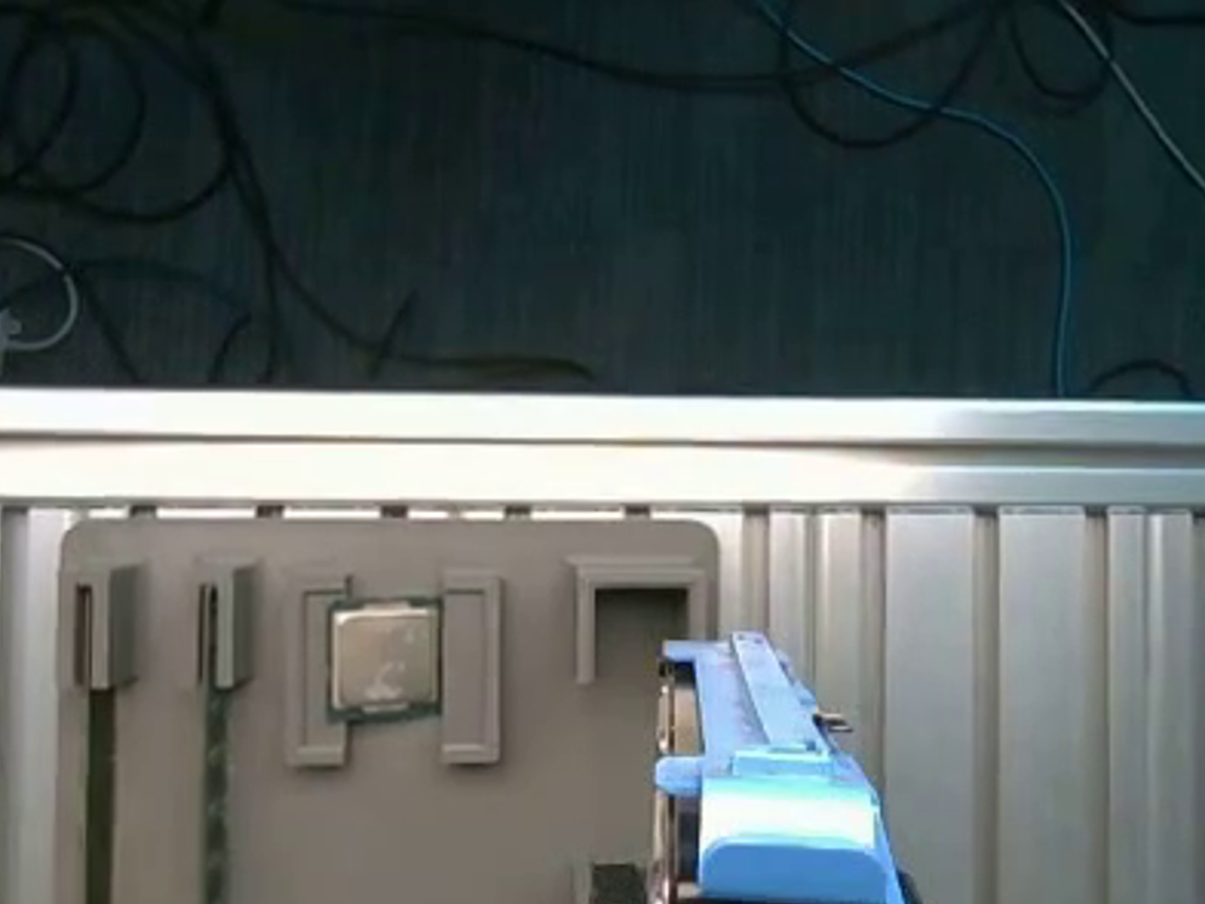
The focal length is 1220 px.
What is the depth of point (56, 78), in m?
1.202
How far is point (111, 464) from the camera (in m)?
0.390
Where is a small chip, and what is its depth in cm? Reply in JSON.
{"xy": [381, 638], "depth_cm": 37.8}
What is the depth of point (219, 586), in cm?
36.1
